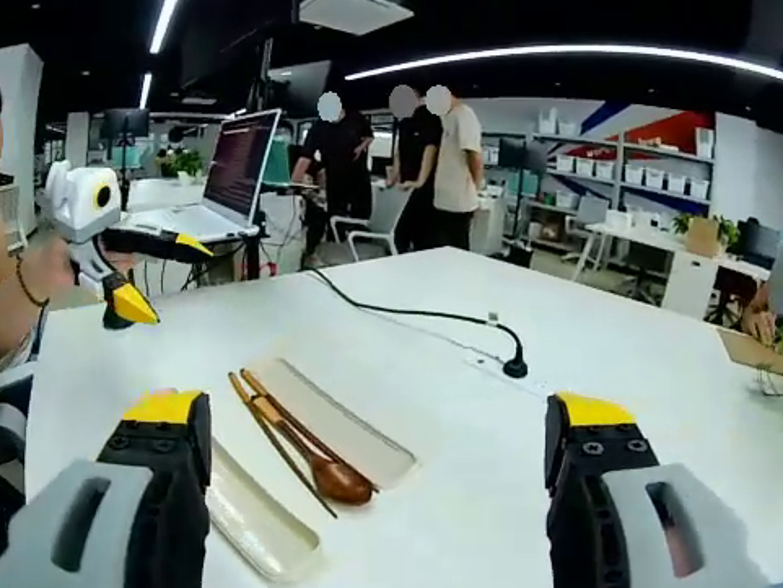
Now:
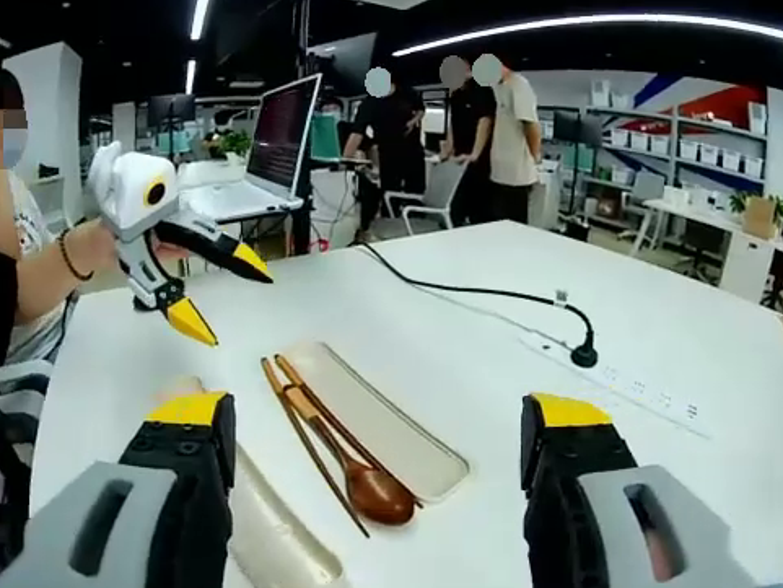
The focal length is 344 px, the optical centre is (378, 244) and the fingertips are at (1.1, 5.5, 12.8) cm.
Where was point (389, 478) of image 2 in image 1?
[349, 469]
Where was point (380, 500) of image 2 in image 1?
[343, 487]
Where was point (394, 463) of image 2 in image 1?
[352, 457]
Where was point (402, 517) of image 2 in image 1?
[363, 500]
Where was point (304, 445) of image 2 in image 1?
[273, 444]
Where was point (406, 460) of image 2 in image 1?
[361, 455]
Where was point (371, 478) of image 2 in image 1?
[334, 469]
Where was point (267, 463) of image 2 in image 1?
[242, 456]
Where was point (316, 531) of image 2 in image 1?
[294, 511]
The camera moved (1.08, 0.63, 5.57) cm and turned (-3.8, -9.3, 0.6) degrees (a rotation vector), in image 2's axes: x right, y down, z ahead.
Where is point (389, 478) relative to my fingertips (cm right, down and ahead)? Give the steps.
In image 1: (349, 469)
Lens distortion: significant, but it mostly cancels in the depth
Corrected for the turn = (349, 469) rotated by (3.8, 9.3, -0.6) degrees = (407, 438)
Shift in y = 438 - 478 = -40 px
Pixels from centre = 438 - 244 = 194 px
Depth = (focal length * move down - pixels from centre * move ahead) / shift = (344 * 0.63 - 194 * 5.57) / (-40) = (216.72 - 1080.58) / (-40) = -863.86 / (-40) = 21.6 cm
Right of the camera: about 0.8 cm
Down from the camera: about 17.7 cm
Offset = (right, down, depth) - fingertips = (0.8, 17.7, 21.6) - (1.1, 5.5, 12.8) = (-0.3, 12.2, 8.8) cm
Would closing now pinch that exact spot? no
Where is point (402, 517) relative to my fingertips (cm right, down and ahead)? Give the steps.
In image 1: (363, 500)
Lens distortion: too large to triangulate
Depth by eye: about 17.4 cm
Right of the camera: about 1.6 cm
Down from the camera: about 18.1 cm
Offset = (right, down, depth) - fingertips = (1.6, 18.1, 17.4) - (1.1, 5.5, 12.8) = (0.5, 12.6, 4.6) cm
Would closing now pinch that exact spot? no
